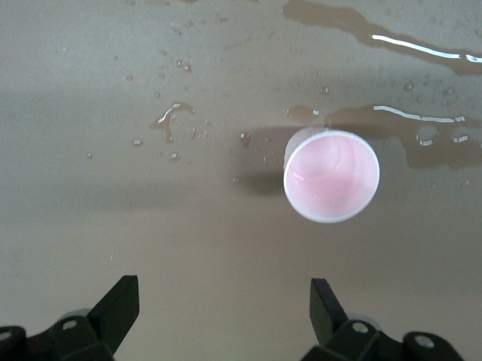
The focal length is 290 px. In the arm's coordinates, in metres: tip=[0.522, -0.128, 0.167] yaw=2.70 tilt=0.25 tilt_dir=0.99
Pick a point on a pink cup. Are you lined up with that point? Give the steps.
Pink cup: pixel (332, 168)
Going straight down, the gripper lands at: (239, 187)
Error right in the picture ~ 0.099 m
Error up in the picture ~ 0.025 m
Picture right, in the arm's axes = (cos(yaw), sin(yaw)) = (cos(2.70), sin(2.70)) = (-0.904, 0.427)
Picture up, in the arm's axes = (-sin(yaw), cos(yaw)) = (-0.427, -0.904)
Move = error right * picture right + error up * picture up = 0.099 * (-0.904, 0.427) + 0.025 * (-0.427, -0.904) = (-0.100, 0.020) m
Target = tip + move = (0.522, -0.128) + (-0.100, 0.020) = (0.422, -0.108) m
Distance to move = sqrt((-0.100)**2 + 0.020**2) = 0.102 m
Lined up (within 0.02 m)? 0.102 >= 0.02, so no
